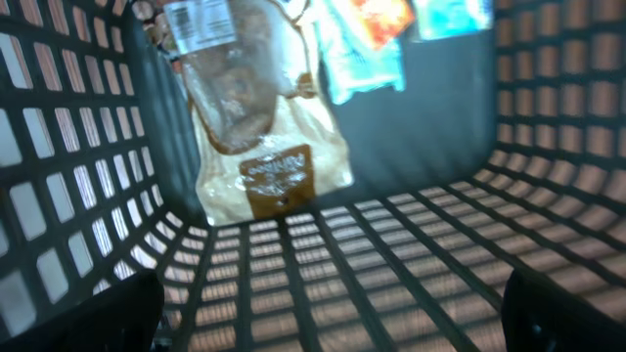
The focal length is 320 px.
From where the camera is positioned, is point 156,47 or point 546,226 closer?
point 546,226

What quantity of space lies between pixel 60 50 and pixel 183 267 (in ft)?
0.562

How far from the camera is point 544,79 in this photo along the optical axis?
0.950 ft

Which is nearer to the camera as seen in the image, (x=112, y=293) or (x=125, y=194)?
(x=112, y=293)

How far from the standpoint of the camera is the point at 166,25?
258 mm

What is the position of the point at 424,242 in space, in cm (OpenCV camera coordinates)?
(8.8, 5.1, 25.2)

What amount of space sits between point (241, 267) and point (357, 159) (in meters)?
0.166

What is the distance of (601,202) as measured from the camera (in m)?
0.245

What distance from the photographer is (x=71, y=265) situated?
0.175 meters

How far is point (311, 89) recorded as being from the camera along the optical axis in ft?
1.004

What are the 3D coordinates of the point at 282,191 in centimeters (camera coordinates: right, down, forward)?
(-3.2, 1.4, 31.9)

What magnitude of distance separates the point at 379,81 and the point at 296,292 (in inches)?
7.91

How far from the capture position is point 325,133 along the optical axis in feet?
1.039

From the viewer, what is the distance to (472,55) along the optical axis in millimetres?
343

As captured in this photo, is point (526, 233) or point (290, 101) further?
point (290, 101)

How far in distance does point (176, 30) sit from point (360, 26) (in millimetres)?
152

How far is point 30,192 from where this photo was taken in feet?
0.518

